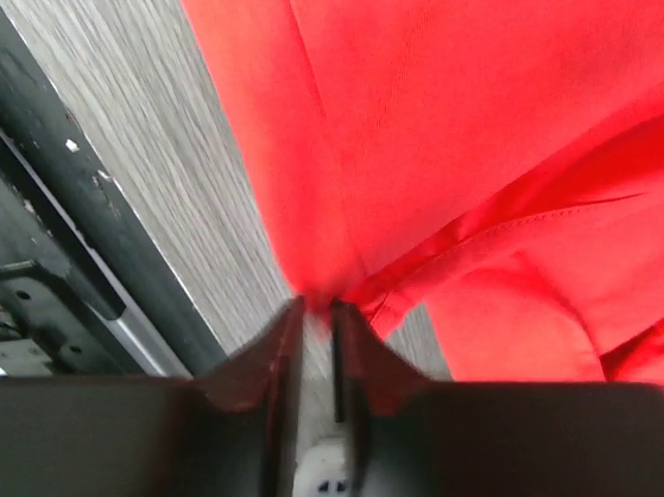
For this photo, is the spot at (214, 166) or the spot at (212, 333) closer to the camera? The spot at (214, 166)
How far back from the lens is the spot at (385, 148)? 14.4cm
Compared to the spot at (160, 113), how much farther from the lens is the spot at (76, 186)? 4.2cm
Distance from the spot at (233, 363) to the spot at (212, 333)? 17.3cm
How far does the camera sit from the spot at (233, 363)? 8.9cm
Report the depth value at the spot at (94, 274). 21.6cm
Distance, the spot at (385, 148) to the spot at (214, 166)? 6.3cm
